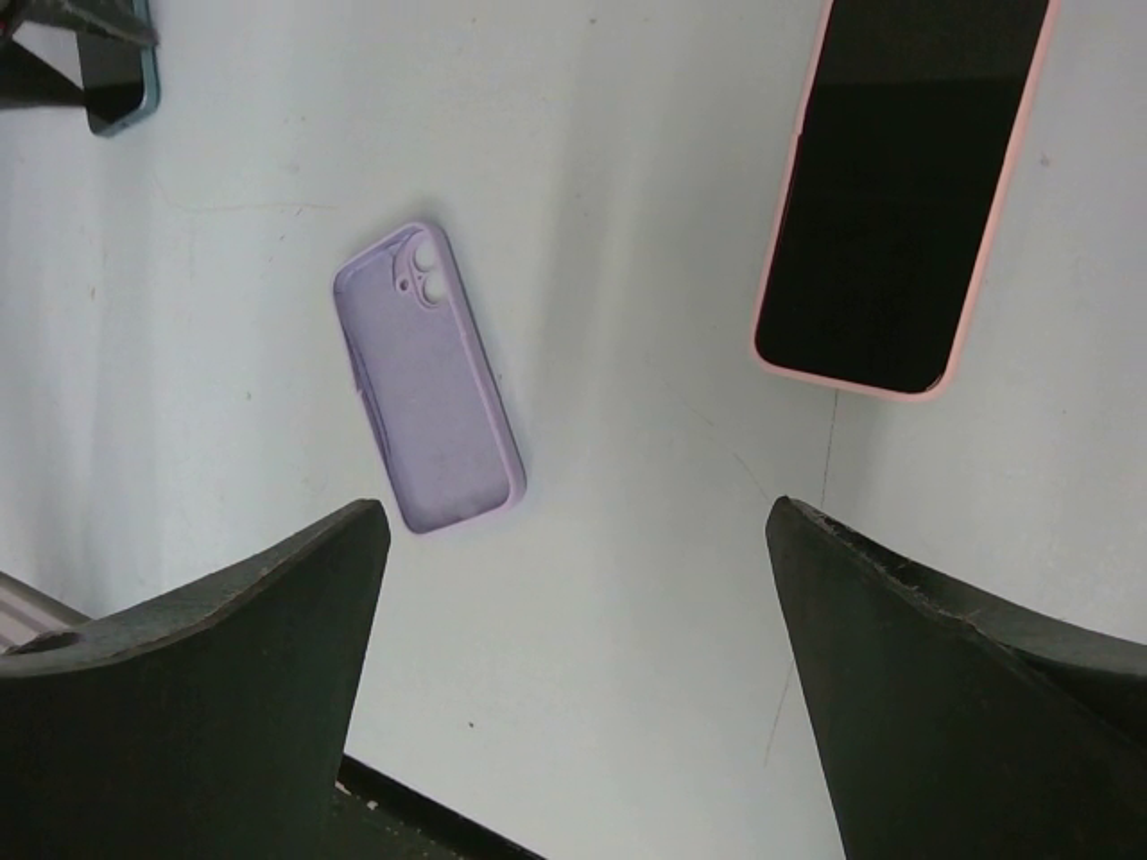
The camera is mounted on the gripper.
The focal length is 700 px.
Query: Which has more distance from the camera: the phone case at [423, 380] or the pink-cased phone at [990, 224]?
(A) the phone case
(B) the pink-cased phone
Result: (A)
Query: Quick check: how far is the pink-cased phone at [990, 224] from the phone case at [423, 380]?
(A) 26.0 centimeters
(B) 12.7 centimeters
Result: (A)
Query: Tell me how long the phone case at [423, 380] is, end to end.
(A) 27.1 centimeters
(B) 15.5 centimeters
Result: (B)
